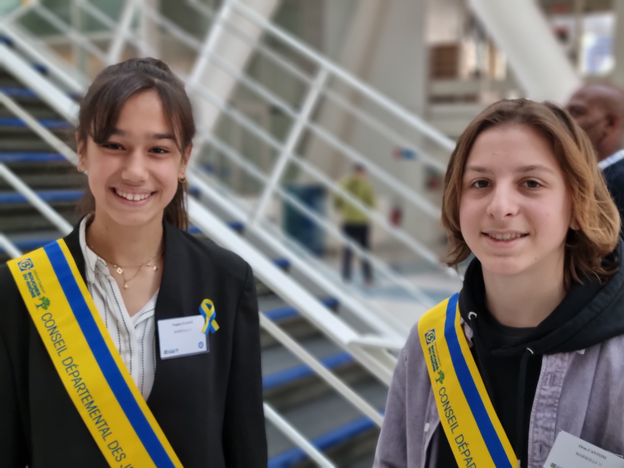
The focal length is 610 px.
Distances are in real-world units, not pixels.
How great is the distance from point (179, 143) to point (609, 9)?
10.7 m

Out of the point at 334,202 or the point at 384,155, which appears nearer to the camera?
the point at 334,202

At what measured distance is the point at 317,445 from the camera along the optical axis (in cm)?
228

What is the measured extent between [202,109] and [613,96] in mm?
2572

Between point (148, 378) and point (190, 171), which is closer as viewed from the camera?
point (148, 378)

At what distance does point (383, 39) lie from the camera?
10383 millimetres

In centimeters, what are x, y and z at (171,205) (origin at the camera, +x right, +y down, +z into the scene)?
(-27, -5, 116)

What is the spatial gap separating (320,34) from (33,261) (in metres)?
9.91

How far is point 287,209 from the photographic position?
28.6 ft

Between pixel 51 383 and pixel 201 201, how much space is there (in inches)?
84.0

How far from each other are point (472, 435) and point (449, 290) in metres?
6.07

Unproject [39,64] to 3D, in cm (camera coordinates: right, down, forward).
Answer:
(-152, -94, 339)

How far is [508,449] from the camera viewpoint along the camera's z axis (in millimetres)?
966

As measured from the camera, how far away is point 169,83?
1.02 meters

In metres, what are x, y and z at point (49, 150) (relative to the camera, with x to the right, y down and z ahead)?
(-1.23, -0.39, 2.84)

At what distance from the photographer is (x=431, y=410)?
1039 mm

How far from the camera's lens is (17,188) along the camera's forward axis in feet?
6.91

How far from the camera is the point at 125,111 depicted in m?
0.97

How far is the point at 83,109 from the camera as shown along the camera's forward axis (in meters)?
1.00

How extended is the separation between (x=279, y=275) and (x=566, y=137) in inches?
57.5

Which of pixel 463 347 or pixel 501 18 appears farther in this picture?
pixel 501 18

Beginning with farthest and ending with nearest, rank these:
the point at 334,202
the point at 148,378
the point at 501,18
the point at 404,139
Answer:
1. the point at 404,139
2. the point at 334,202
3. the point at 501,18
4. the point at 148,378

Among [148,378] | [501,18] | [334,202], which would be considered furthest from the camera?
[334,202]
